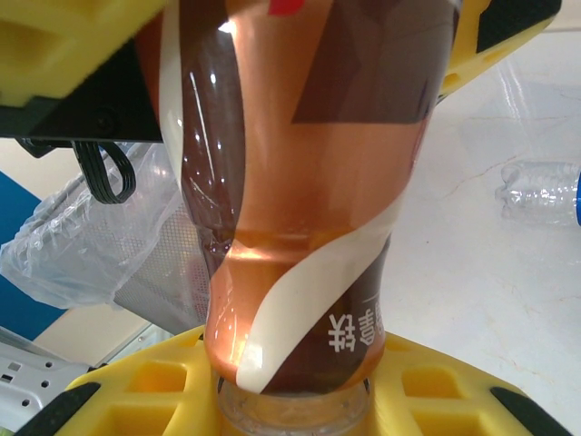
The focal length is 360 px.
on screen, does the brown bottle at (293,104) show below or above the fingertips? Above
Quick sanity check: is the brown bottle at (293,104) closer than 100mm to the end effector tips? Yes
